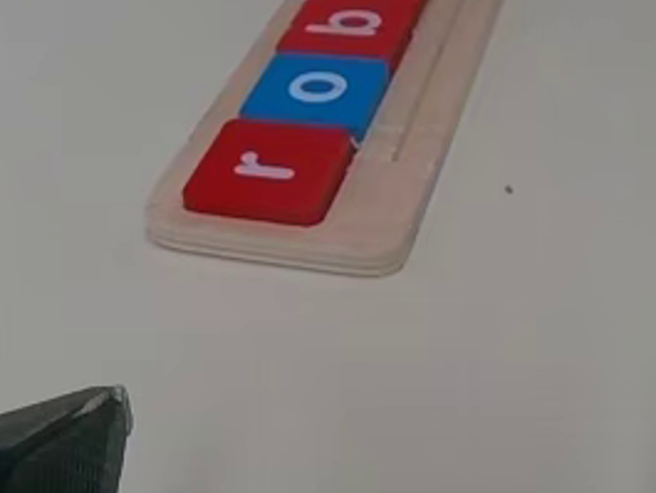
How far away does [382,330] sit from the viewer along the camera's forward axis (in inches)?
7.83

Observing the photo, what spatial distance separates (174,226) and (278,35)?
0.296 ft

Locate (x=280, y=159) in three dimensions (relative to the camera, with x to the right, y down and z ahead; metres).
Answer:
(-0.010, -0.019, 0.225)

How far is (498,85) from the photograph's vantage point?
0.26 m

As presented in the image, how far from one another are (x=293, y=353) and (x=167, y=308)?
1.24 inches

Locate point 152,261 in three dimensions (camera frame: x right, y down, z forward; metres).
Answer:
(-0.039, 0.004, 0.223)

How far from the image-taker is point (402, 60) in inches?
10.30

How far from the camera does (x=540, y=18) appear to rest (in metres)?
0.29

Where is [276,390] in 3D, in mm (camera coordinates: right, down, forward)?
(-9, 28, 189)

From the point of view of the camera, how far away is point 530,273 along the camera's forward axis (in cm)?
20.7

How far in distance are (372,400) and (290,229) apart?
0.05 m

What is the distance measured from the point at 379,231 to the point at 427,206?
0.065 ft

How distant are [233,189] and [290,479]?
0.07 meters

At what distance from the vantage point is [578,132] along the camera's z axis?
24.4 cm

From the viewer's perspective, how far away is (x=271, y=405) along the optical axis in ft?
0.61

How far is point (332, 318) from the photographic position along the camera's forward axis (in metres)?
0.20

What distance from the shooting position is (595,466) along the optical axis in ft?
0.55

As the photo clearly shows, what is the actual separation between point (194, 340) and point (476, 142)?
9.0cm
